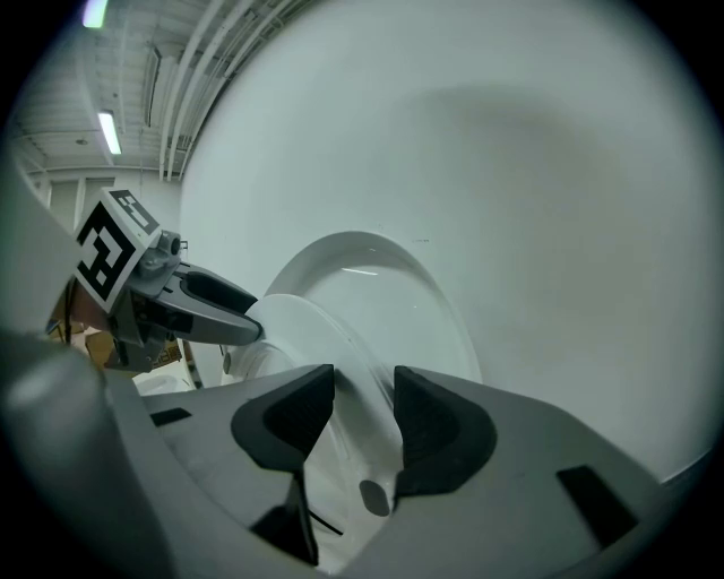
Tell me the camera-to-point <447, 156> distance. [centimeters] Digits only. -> 19.7
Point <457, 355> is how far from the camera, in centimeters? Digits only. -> 15.9
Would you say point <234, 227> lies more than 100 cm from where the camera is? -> no
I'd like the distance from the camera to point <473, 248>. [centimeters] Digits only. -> 19.8
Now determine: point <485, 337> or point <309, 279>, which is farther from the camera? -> point <309, 279>
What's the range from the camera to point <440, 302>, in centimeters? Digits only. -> 17.5
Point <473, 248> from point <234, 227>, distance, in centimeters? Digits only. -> 75.1
